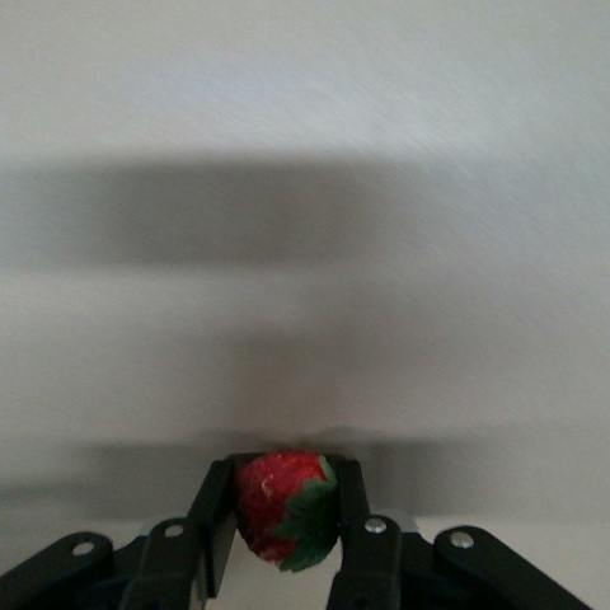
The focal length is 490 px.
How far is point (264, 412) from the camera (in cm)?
14.7
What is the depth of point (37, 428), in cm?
14.7
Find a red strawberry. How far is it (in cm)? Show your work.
Location: (285, 488)
Edge pixels: (285, 450), (290, 569)
Span in the image = sqrt((290 - 285)^2 + (569 - 450)^2) = 119 px
Actual span ≈ 3.3 cm
Distance = focal length * actual span / span in the image = 490 * 3.3 / 119 = 13.6 cm
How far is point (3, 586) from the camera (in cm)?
9.6
